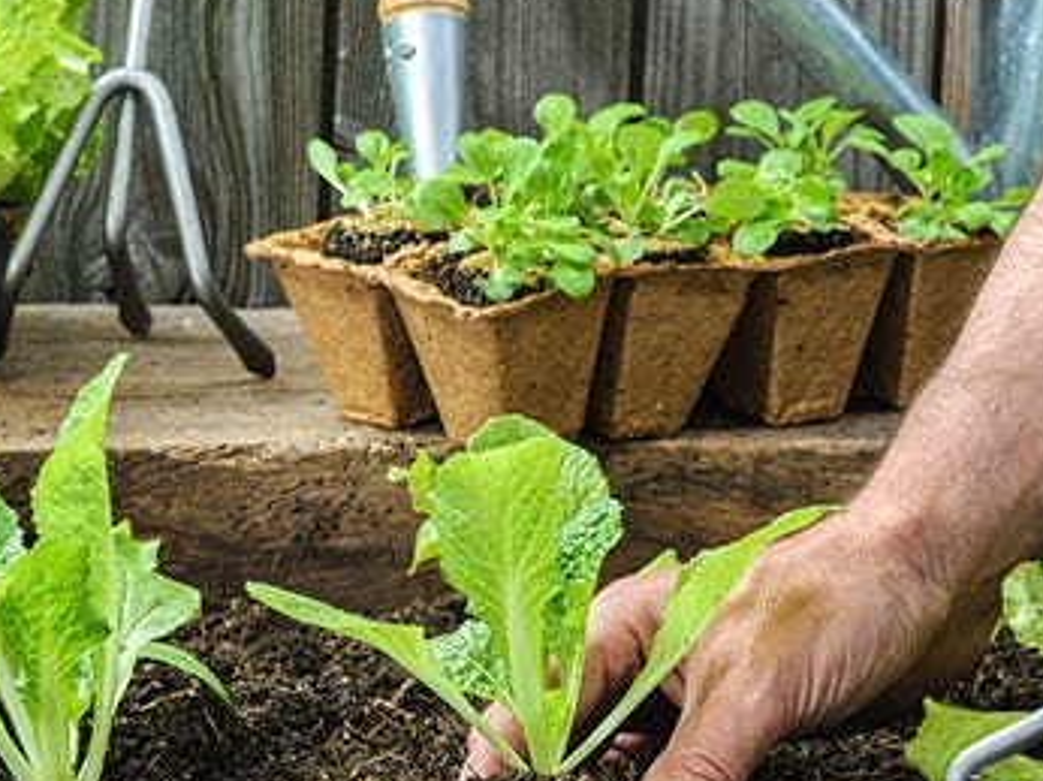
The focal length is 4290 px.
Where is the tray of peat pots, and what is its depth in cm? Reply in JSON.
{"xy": [571, 275], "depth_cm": 124.2}
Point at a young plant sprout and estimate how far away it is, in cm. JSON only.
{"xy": [526, 586], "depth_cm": 105.1}
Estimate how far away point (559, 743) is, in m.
1.064
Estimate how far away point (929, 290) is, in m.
1.353
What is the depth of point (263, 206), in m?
1.625
